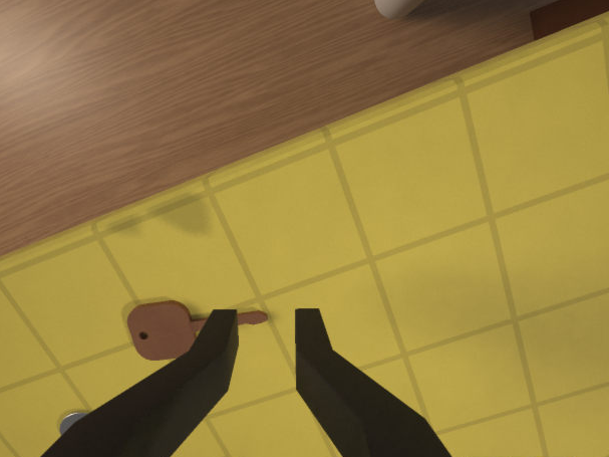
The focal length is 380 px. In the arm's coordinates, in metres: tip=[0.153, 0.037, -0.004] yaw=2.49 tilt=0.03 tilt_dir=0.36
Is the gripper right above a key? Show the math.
Key: pixel (172, 328)
Where the gripper would land: (273, 274)
Offset right in the image ~ -0.043 m
Offset up in the image ~ -0.024 m
Image right, in the arm's axes = (cos(yaw), sin(yaw)) = (cos(2.49), sin(2.49)) = (-0.795, 0.606)
Image up, in the arm's axes = (-sin(yaw), cos(yaw)) = (-0.606, -0.795)
Move = offset right * image right + offset up * image up = -0.043 * (-0.795, 0.606) + (-0.024) * (-0.606, -0.795) = (0.049, -0.007) m
Goal = tip + move = (0.153, 0.037) + (0.049, -0.007) = (0.202, 0.030) m
Distance to move = sqrt(0.049**2 + (-0.007)**2) = 0.049 m
Lined up (within 0.02 m)? 0.049 >= 0.02, so no
